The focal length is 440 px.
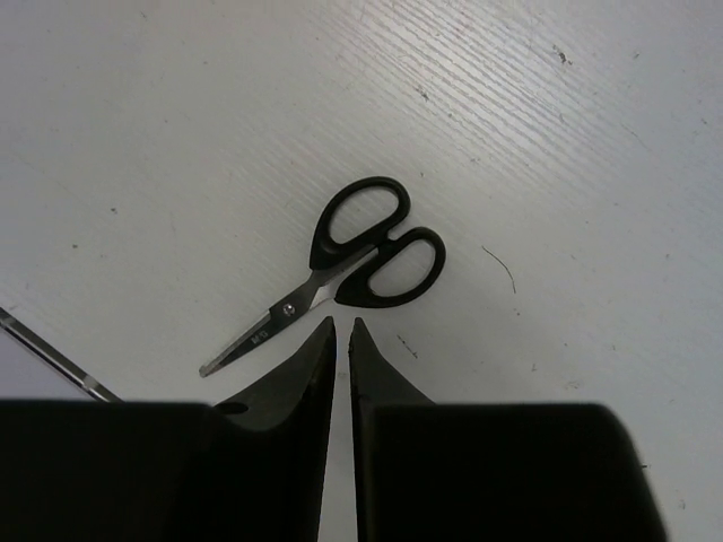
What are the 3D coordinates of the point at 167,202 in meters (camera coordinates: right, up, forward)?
(-0.105, 0.041, 0.239)

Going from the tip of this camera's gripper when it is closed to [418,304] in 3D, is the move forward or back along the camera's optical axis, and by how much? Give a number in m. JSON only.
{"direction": "forward", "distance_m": 0.080}

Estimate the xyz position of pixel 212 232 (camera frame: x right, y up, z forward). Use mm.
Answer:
(-80, 25, 239)

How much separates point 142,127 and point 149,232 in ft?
0.183

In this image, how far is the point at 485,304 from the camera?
22.3 cm

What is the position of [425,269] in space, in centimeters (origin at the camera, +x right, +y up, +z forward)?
(3.2, 0.4, 22.3)

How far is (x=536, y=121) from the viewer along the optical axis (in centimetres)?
20.0

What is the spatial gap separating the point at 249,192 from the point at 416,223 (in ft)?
0.289

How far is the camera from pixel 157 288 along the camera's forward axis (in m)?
0.252

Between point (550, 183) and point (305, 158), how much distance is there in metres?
0.118

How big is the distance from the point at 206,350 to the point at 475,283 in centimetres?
15.6

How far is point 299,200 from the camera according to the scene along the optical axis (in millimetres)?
227

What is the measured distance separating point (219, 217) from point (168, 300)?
0.060m

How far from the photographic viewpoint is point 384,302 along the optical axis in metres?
0.227

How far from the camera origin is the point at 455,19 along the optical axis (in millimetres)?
196

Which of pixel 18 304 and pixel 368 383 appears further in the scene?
pixel 18 304

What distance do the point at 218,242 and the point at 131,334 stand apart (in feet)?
0.274

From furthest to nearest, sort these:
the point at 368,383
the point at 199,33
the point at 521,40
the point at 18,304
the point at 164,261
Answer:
the point at 18,304 → the point at 164,261 → the point at 199,33 → the point at 521,40 → the point at 368,383

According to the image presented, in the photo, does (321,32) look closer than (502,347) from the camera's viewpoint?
Yes

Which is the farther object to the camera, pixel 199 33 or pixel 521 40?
pixel 199 33

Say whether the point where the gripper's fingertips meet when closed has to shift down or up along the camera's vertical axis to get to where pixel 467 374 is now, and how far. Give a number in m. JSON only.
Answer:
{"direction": "down", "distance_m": 0.034}

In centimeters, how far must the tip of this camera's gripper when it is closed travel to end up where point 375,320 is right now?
8.7

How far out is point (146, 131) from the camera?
9.11 inches

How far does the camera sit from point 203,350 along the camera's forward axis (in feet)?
0.842

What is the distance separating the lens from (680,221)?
0.655 ft

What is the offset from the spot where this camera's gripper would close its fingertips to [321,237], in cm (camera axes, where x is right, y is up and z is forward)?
(-1.4, 3.7, 7.3)

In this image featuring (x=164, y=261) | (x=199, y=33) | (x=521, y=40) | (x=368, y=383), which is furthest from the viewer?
(x=164, y=261)
